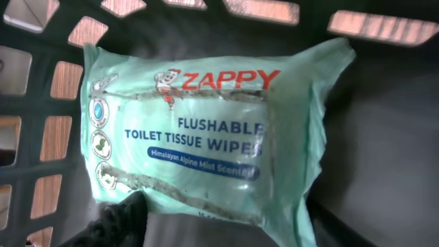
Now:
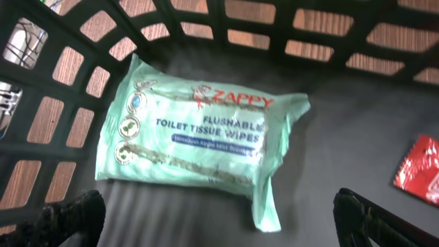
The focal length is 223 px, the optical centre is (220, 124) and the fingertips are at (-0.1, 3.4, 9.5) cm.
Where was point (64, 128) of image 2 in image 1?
[32, 145]
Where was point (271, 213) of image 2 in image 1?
out of view
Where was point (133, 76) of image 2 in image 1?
[91, 75]
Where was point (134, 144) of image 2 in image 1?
[110, 168]
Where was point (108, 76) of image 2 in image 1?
[80, 70]
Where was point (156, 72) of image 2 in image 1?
[122, 60]
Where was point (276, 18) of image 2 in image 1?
out of view
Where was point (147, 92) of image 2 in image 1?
[106, 95]
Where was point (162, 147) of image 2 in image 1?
[141, 166]
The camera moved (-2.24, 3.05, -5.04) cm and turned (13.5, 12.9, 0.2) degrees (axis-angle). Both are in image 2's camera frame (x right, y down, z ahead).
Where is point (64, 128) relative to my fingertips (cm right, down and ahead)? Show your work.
Same point in image 1: (32, 145)
Lens distortion: small
With the camera's turn undone = (32, 145) rotated by (-13.5, -12.9, -0.2) degrees = (-94, 216)
Disparity in x = -94 − 64 = -158 px
Pixels from centre = -94 − 220 = -314 px
Depth = (focal length × move right − pixels from centre × move ahead) ÷ disparity = (223 × (-2.24) − (-314) × (-5.04)) ÷ (-158) = (-499.52 − 1582.56) ÷ (-158) = -2082.08 ÷ (-158) = 13.2 cm
Right of the camera = (x − centre x) × depth ÷ focal length = (64 − 220) × 13.2 ÷ 223 = -9.2 cm
Down from the camera = (y − centre y) × depth ÷ focal length = (128 − 124) × 13.2 ÷ 223 = 0.2 cm
From the fingertips = (right, down, depth) − fingertips = (-9.2, 0.2, 13.2) − (-0.1, 3.4, 9.5) = (-9.1, -3.2, 3.7) cm
If I closed now, would that point be between the fingertips? no
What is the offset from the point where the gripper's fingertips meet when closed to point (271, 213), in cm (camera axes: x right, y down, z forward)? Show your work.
Same point in image 1: out of view, so can't triangulate
Depth by eye ≈ 12.2 cm
Right of the camera = (x − centre x) × depth ÷ focal length = (271 − 220) × 12.2 ÷ 223 = 2.8 cm
Down from the camera = (y − centre y) × depth ÷ focal length = (213 − 124) × 12.2 ÷ 223 = 4.9 cm
From the fingertips = (right, down, depth) − fingertips = (2.8, 4.9, 12.2) − (-0.1, 3.4, 9.5) = (2.9, 1.5, 2.7) cm
If I closed now, would that point be between the fingertips? no
